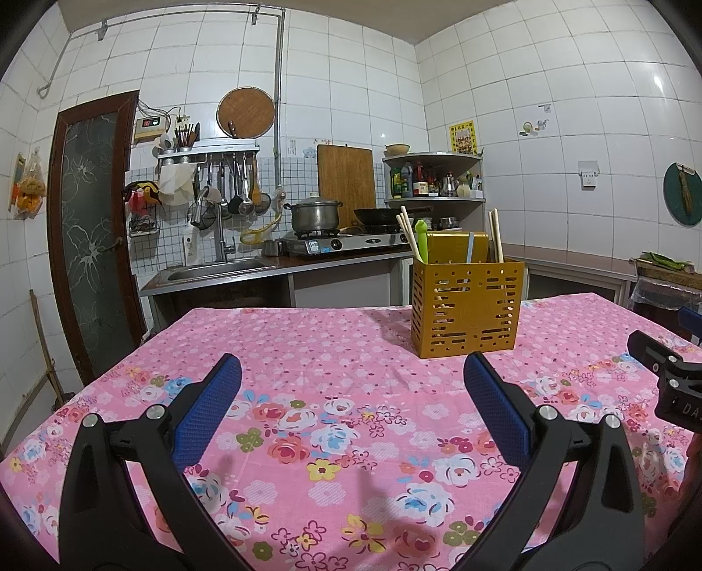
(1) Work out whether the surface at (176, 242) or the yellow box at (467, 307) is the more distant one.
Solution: the surface at (176, 242)
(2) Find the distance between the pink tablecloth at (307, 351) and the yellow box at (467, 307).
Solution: around 23.0 cm
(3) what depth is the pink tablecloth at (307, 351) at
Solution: around 37.8 cm
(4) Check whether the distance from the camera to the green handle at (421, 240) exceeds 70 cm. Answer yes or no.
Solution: no
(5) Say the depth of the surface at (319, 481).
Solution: around 16.4 cm
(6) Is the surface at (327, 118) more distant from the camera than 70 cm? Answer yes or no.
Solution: yes
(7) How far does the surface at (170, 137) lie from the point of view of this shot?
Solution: around 110.2 cm
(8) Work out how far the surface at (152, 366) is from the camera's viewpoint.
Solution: around 29.9 cm
